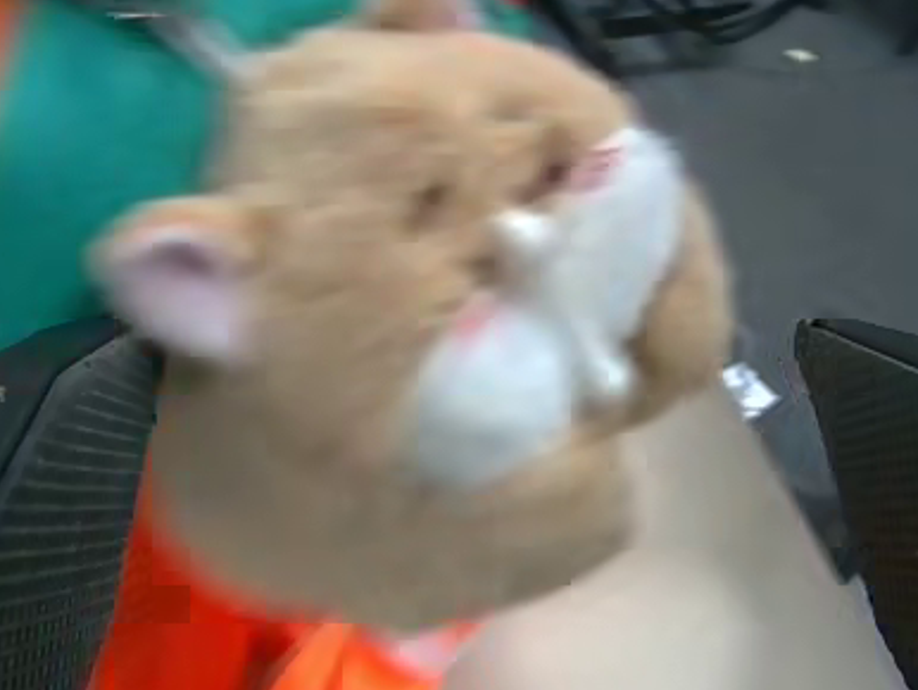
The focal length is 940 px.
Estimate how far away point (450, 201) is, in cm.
10.3
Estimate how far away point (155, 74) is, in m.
0.111
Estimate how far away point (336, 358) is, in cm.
9.9
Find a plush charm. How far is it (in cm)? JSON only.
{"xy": [443, 274], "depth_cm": 10.1}
